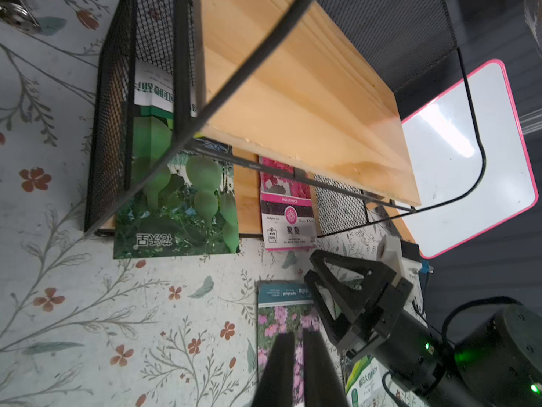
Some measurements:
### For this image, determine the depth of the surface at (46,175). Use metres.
0.200 m

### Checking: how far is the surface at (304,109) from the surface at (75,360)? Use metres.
0.222 m

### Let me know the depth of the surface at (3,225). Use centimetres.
17.9 cm

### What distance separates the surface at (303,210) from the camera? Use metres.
0.372 m

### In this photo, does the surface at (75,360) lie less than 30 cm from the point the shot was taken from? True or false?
true

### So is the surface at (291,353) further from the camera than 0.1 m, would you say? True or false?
false

